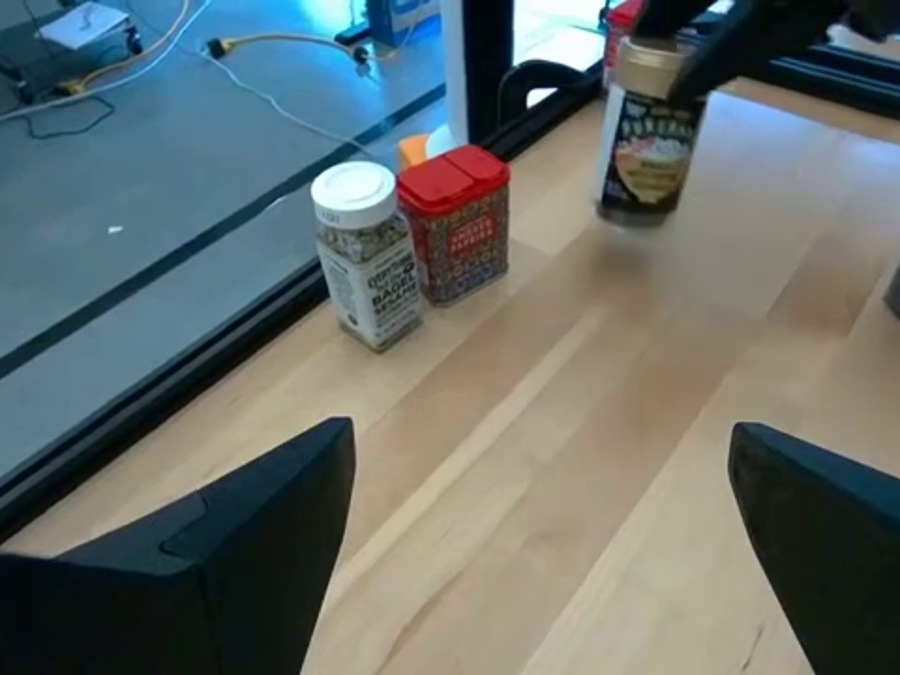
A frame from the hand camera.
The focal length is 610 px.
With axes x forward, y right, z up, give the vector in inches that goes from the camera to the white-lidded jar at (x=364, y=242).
(12.7, -2.3, 2.1)
